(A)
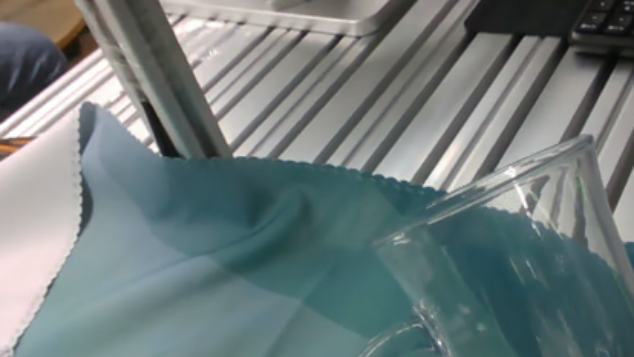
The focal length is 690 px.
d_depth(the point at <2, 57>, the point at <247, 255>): 649 mm
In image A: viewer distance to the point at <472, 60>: 541 mm
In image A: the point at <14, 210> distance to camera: 518 mm
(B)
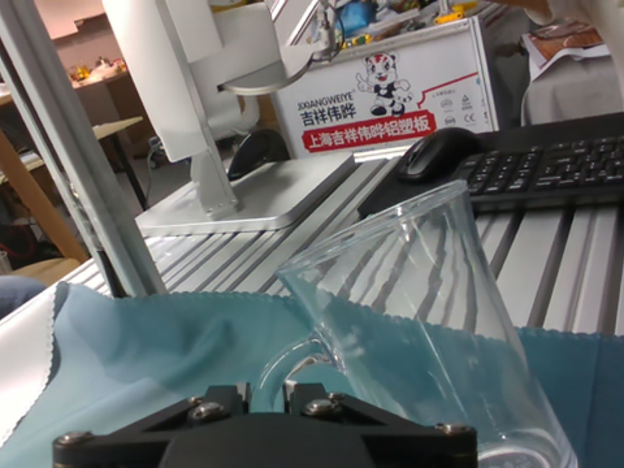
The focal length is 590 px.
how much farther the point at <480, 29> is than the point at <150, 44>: 1538 mm
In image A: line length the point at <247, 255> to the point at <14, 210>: 196 mm
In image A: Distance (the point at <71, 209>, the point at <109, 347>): 138 mm
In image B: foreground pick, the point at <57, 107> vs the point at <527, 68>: the point at <57, 107>
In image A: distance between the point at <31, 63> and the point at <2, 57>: 41 mm
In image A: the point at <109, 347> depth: 415 mm
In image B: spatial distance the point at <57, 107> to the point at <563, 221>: 399 mm
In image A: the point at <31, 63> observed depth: 1103 mm
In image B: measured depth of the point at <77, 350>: 502 mm
